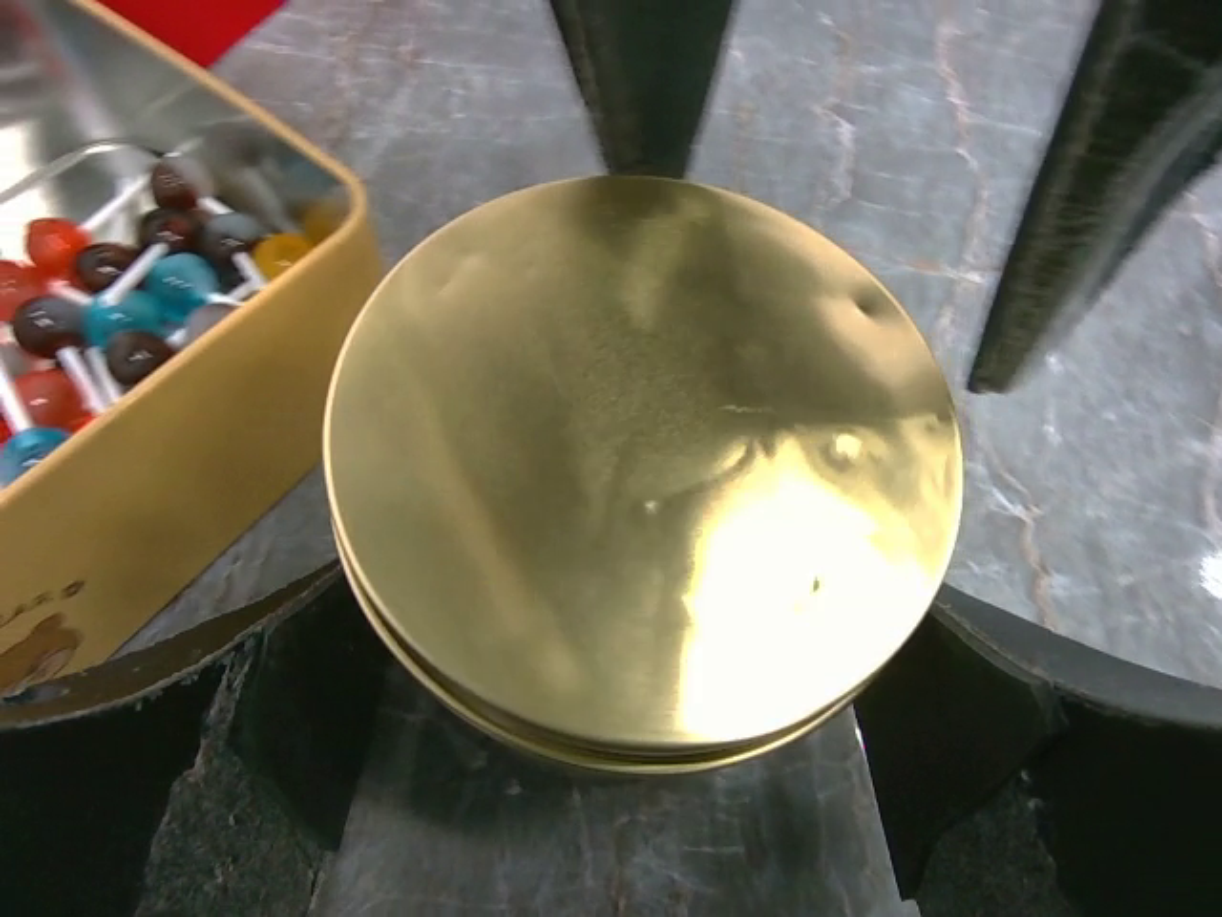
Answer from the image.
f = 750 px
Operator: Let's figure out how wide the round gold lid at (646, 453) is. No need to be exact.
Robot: 80 millimeters
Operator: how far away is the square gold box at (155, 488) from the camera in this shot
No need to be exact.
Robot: 126 millimeters
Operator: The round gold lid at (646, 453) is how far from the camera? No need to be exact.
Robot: 91 millimeters
